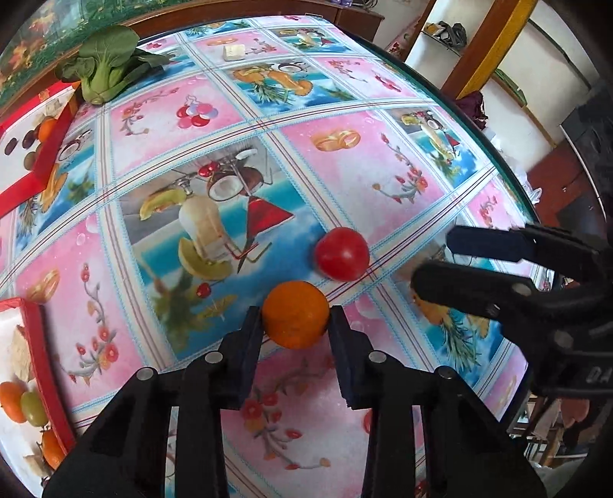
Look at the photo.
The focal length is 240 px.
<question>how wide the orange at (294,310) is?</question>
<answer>Roughly 3.3 cm.</answer>
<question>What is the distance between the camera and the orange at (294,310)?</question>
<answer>Roughly 10.8 cm.</answer>
